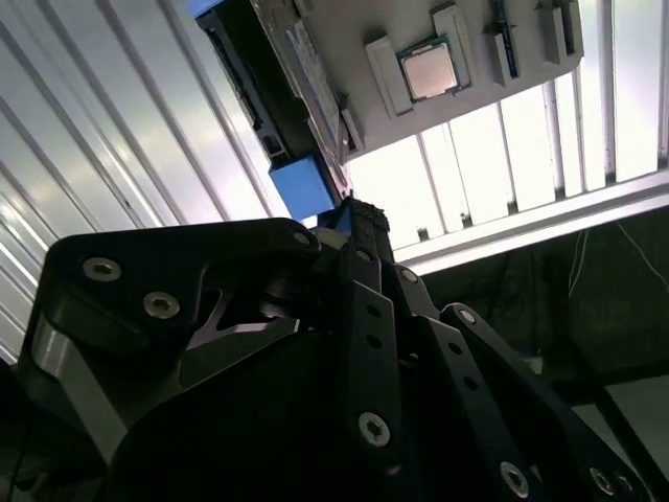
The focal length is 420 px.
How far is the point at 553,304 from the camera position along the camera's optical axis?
1.43 metres

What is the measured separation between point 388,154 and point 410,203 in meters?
0.05

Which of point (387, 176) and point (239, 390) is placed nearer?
point (239, 390)

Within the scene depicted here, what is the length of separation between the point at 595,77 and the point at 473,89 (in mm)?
93

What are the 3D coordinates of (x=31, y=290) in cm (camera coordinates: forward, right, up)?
(42.8, -31.4, -4.3)

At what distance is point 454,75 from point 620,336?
63.80 inches

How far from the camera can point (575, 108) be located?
314mm

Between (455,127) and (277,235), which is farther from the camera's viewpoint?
(455,127)

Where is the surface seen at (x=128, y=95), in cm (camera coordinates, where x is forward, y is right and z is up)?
(31.9, -15.9, 11.9)

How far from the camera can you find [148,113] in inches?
12.85

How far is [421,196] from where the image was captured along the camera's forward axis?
1.174 ft

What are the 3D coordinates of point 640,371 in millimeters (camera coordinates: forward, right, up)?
(1604, 1204, -480)

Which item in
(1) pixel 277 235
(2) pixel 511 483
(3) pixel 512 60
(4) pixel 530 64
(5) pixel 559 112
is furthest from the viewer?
(5) pixel 559 112

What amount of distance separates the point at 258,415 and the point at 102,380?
2.6cm

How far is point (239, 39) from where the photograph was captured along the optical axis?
155 mm

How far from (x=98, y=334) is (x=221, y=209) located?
0.31 meters

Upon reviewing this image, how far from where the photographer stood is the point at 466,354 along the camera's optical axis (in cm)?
9.4

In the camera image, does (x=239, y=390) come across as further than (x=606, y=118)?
No

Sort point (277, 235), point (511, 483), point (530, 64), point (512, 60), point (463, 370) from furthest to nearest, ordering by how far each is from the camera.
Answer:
point (530, 64) > point (512, 60) > point (277, 235) > point (463, 370) > point (511, 483)

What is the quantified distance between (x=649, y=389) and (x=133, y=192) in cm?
194.6

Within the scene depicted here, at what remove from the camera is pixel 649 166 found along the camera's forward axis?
13.21 inches

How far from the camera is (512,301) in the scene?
1428mm

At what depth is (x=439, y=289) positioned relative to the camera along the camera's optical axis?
1407mm
